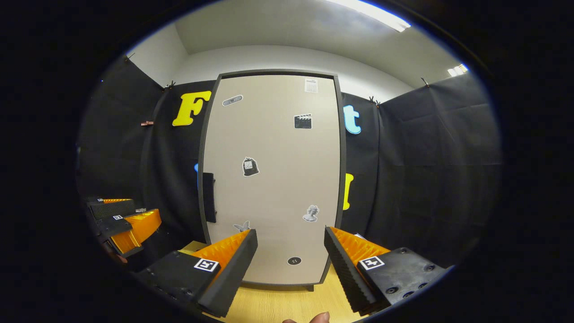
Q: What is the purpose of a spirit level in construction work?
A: A spirit level is used to check whether a surface is perfectly horizontal or vertical.
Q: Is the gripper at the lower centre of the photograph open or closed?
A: The gripper is open, with a clear gap between its jaws.
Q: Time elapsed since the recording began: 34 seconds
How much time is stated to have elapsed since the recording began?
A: 34 seconds
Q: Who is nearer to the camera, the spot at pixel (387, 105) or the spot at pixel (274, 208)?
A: The spot at pixel (274, 208)
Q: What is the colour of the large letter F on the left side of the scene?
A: Yellow
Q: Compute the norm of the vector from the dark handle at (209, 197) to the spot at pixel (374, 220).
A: Roughly 1033 millimetres
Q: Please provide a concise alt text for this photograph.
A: A wide-angle view past gripper jaws shows a tall, flat panel decorated with stickers and set against black curtains.
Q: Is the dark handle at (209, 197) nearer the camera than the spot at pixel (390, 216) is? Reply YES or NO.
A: YES
